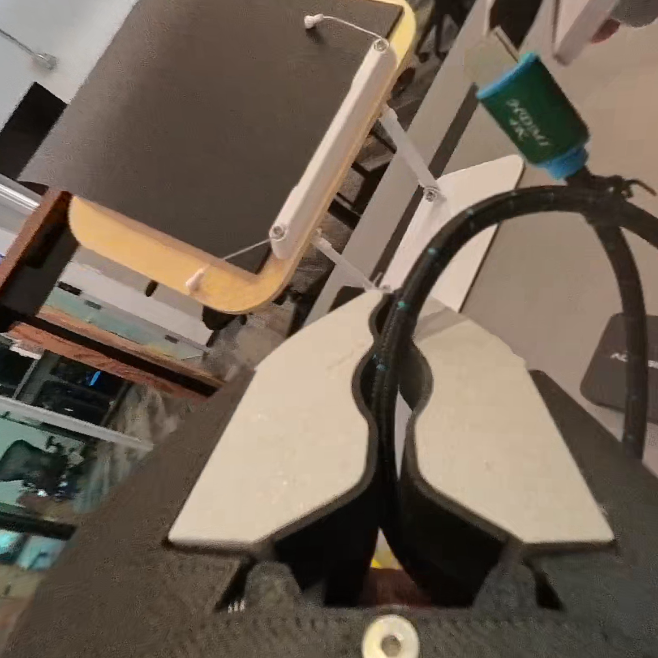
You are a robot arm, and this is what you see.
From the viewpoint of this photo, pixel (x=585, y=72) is forty-two centimetres away.
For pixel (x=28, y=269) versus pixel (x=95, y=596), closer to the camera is pixel (x=95, y=596).
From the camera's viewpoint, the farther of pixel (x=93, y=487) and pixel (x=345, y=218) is pixel (x=93, y=487).
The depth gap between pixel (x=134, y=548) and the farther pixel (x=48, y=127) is one hundred sixty-one centimetres.
